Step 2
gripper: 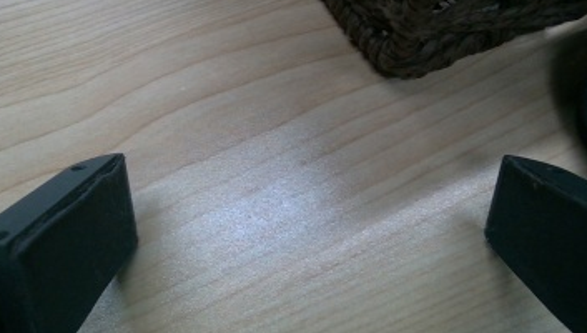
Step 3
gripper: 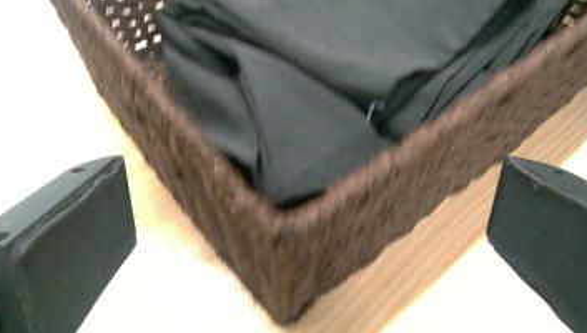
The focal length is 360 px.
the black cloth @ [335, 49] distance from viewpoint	9.5 inches
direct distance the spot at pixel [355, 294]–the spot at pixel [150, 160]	6.1 inches
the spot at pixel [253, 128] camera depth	8.0 inches
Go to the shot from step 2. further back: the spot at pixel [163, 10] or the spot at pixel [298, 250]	The spot at pixel [163, 10]
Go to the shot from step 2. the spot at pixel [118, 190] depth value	3.1 inches
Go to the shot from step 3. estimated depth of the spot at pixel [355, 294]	8.2 inches
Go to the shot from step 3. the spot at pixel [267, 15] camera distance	9.9 inches
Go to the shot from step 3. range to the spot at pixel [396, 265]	8.6 inches
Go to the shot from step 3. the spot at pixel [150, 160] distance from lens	9.3 inches
